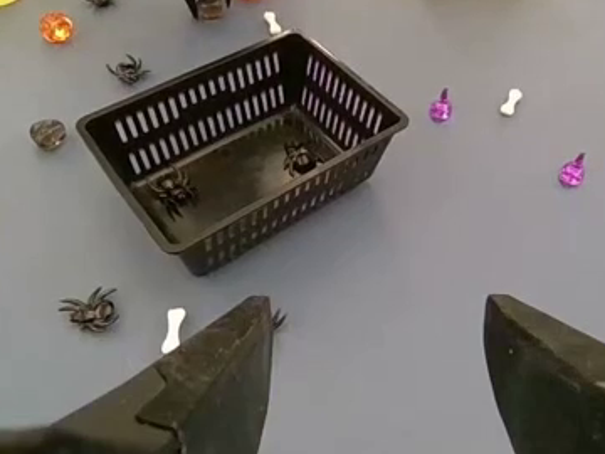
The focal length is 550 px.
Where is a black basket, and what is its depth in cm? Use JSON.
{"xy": [273, 100], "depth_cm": 37.4}
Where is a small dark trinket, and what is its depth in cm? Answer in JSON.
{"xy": [93, 315], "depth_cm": 28.8}
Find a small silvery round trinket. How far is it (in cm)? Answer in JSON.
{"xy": [49, 130], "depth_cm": 35.9}
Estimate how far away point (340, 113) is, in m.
0.352
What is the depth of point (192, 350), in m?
0.079
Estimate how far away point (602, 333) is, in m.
0.295
